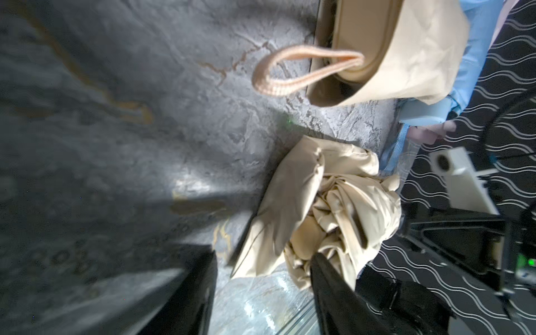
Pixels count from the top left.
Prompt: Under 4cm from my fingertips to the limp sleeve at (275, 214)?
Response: Yep

